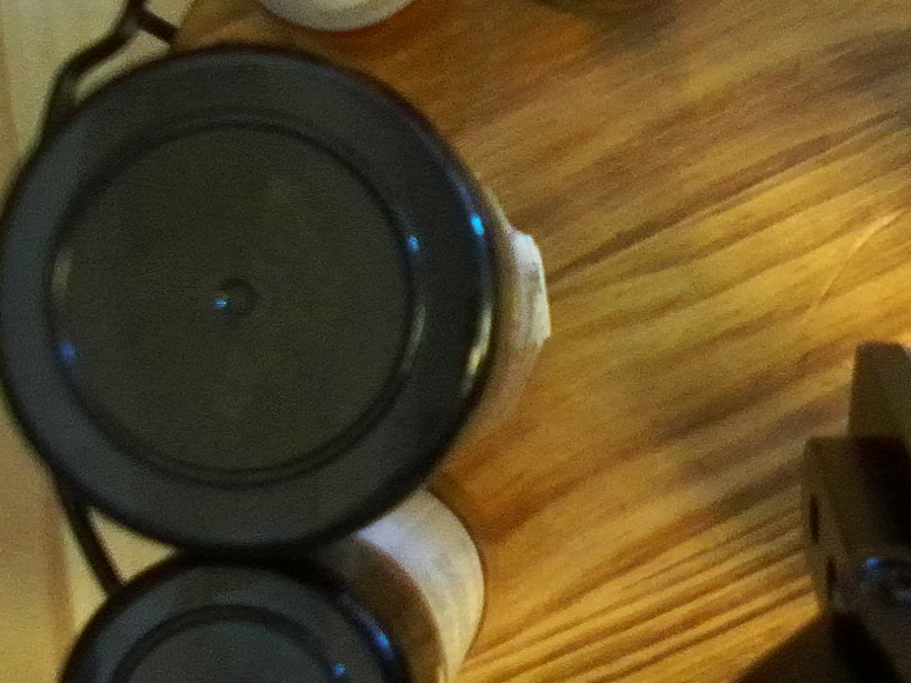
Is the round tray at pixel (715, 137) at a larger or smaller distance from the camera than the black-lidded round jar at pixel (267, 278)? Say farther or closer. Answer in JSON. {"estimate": "farther"}
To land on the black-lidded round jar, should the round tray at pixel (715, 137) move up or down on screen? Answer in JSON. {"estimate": "down"}
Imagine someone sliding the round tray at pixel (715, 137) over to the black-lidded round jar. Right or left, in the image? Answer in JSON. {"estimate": "left"}
